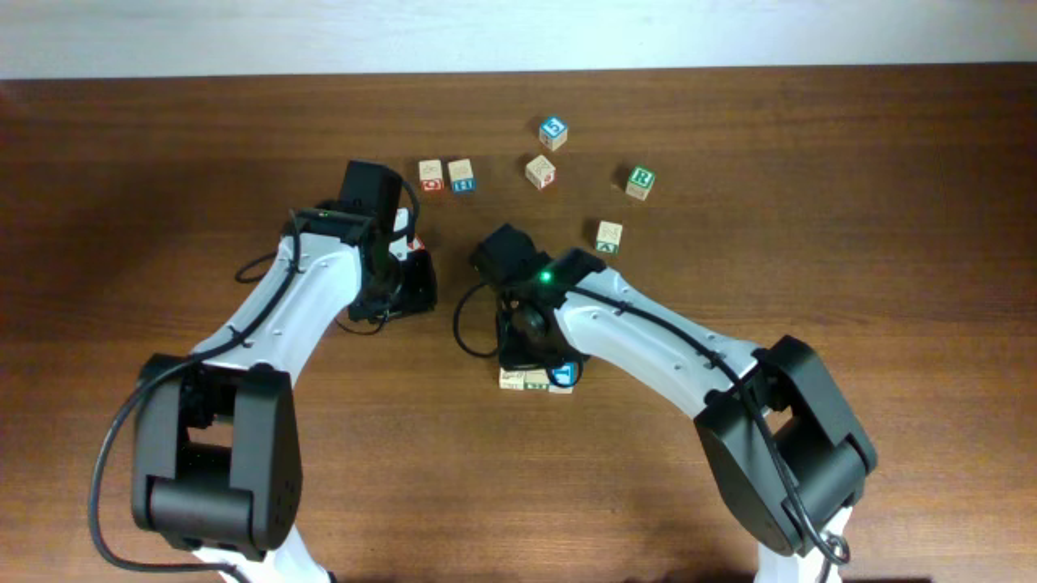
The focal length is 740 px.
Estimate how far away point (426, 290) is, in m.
0.807
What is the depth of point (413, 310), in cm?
82.7
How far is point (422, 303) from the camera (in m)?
0.805
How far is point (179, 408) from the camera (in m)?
0.462
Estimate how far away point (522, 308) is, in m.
0.651
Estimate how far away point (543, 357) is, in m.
0.794
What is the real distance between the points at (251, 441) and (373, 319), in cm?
36.4
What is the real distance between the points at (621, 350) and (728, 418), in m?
0.127
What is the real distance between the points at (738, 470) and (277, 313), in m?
0.333
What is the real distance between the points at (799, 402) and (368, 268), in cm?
37.7
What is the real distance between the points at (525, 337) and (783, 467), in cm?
34.0
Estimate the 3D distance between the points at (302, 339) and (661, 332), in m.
0.265
